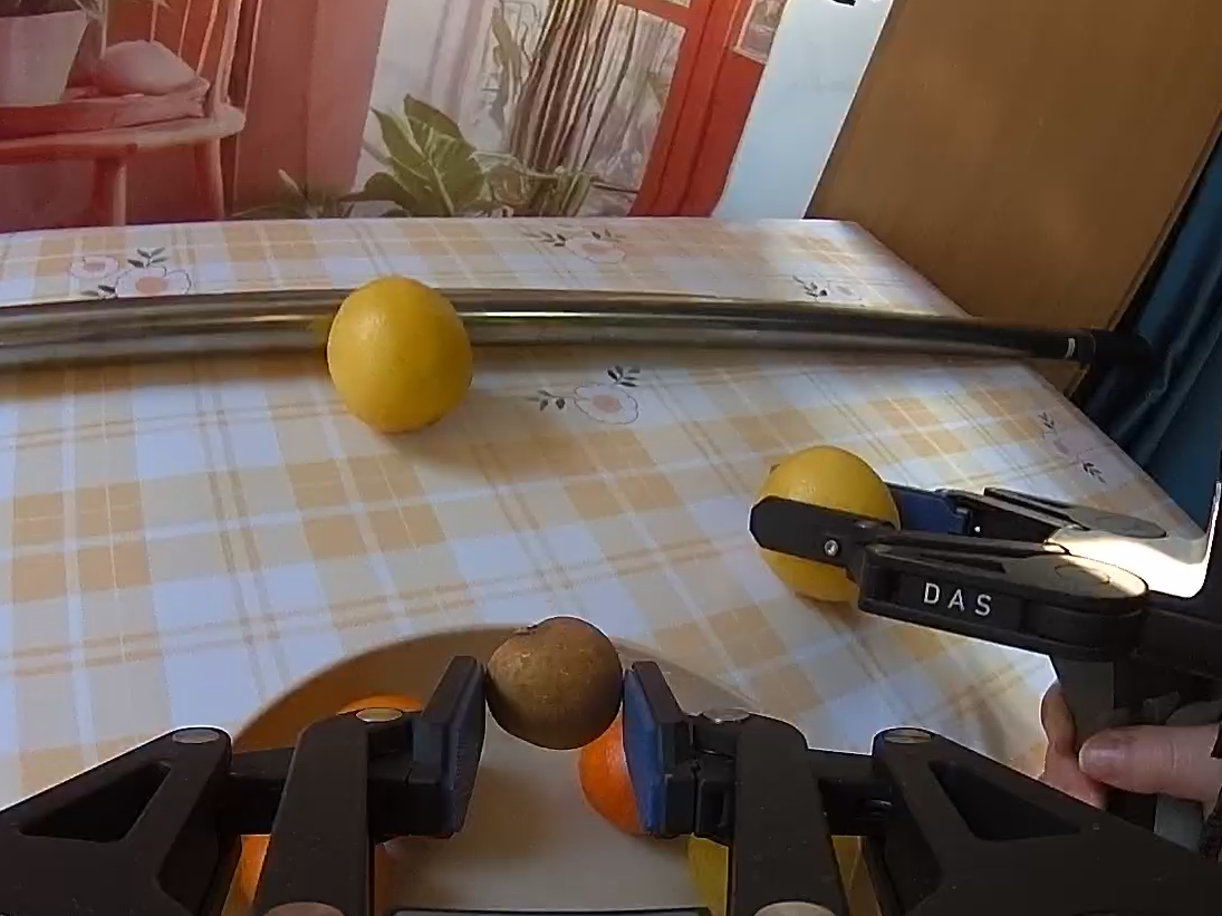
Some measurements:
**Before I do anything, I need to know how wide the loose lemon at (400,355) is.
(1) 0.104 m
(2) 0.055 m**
2

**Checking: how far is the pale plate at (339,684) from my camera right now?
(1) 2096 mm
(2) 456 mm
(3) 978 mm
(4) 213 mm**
4

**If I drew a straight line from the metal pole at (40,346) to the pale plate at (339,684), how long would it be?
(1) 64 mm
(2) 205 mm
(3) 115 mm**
2

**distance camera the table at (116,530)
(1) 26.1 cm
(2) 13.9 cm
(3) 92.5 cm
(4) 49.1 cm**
1

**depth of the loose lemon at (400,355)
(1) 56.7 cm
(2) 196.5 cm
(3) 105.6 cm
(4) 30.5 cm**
4

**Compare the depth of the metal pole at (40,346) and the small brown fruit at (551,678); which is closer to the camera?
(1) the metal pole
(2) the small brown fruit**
2

